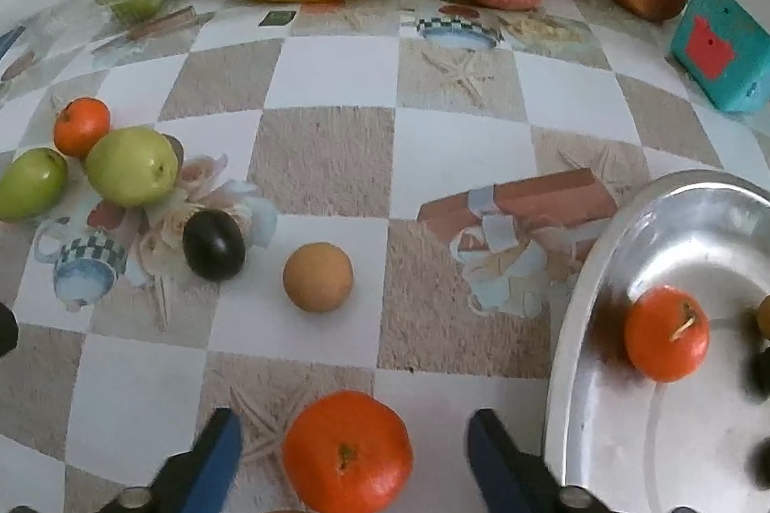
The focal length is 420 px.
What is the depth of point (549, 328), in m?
0.150
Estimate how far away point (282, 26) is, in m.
0.219
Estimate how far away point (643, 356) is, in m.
0.125
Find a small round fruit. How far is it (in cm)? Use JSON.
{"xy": [667, 330], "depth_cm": 11.6}
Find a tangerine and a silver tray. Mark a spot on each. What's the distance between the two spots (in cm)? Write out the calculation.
Tangerine: pixel (346, 452), depth ≈ 11.3 cm
Silver tray: pixel (648, 446), depth ≈ 13.0 cm
Gap across the image ≈ 12.2 cm
Depth gap = 13.0 − 11.3 = 1.7 cm
Straight-line distance = √(gap across the image² + depth gap²) = √(12.2² + 1.7²) = 12.3 cm
